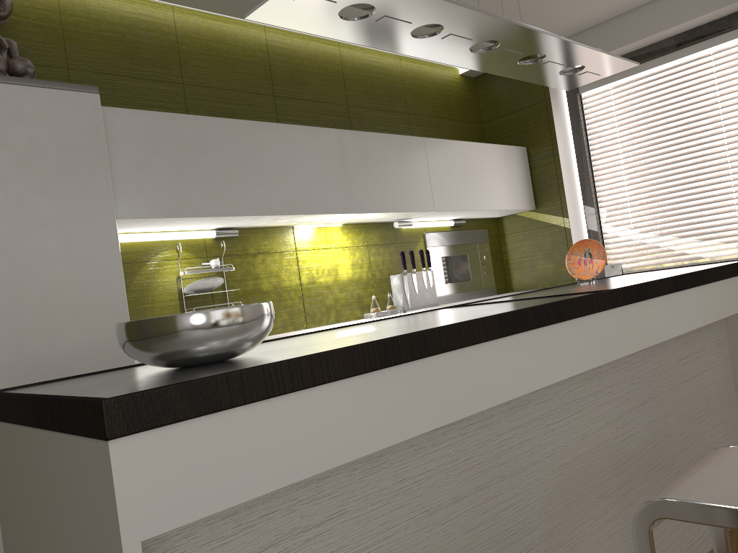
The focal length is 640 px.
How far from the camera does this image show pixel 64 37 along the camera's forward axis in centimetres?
266

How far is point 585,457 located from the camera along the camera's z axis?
6.61ft

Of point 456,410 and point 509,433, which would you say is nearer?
point 456,410

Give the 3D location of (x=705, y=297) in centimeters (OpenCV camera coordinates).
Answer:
(121, 7, 231)

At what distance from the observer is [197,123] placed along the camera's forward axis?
2.66 metres

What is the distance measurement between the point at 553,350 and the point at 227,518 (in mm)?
869

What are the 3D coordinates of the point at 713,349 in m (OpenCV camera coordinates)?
(1.54, 0.33, 2.85)

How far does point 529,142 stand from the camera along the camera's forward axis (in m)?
4.37

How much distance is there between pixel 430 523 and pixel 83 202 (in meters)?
1.55

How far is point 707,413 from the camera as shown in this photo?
8.92ft

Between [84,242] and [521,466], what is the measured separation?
1.58m

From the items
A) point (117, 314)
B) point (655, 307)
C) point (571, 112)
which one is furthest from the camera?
point (571, 112)

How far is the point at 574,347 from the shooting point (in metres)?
1.65

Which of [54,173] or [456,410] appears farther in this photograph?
[54,173]

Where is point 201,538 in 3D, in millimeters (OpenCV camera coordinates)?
(-294, 460, 1121)

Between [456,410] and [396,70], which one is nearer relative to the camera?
[456,410]

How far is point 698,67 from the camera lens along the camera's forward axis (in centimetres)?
1298

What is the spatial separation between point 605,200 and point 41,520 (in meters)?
3.89

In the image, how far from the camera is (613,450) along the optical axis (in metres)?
2.14

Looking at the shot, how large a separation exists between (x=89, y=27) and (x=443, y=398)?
2.38 meters

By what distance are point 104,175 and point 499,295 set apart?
274 cm

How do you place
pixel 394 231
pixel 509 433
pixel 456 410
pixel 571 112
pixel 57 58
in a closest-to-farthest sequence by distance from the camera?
pixel 456 410 → pixel 509 433 → pixel 57 58 → pixel 394 231 → pixel 571 112

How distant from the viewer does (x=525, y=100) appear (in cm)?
436
